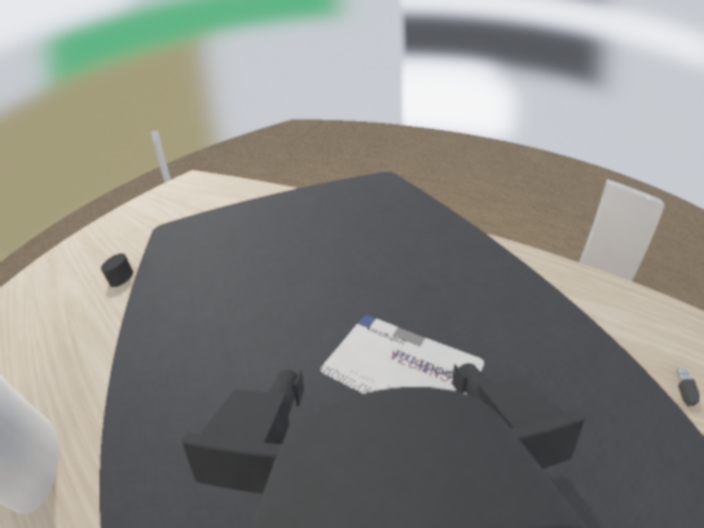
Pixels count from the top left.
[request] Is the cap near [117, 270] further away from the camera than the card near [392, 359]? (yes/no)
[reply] Yes
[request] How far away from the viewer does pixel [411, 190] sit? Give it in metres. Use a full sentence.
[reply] The distance between the lens and pixel [411, 190] is 0.382 m.
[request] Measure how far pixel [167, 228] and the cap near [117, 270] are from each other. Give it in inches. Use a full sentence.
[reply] Pixel [167, 228] and the cap near [117, 270] sit about 4.4 in from each other.
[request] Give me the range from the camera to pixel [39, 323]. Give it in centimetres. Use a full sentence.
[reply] The z-distance from the camera to pixel [39, 323] is 20.0 cm.
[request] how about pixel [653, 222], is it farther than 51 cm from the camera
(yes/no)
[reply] Yes
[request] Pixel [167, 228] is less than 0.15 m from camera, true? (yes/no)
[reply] No
